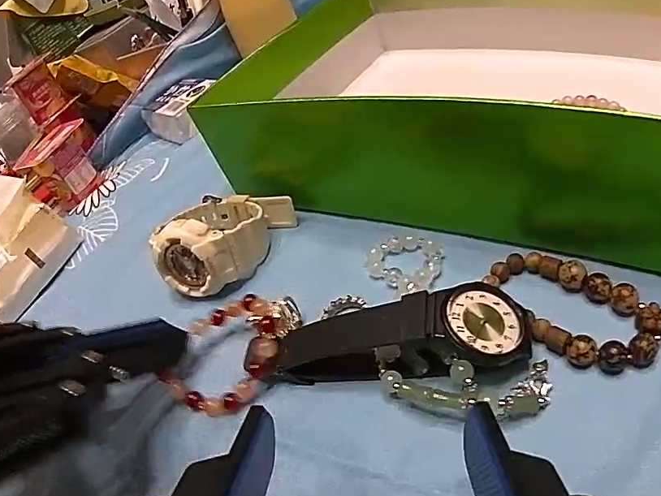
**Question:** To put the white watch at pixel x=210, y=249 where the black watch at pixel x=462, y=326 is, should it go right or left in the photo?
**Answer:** right

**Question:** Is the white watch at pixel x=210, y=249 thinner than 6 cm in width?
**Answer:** No.

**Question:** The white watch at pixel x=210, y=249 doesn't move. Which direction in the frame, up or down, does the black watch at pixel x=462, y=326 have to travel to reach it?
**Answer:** up

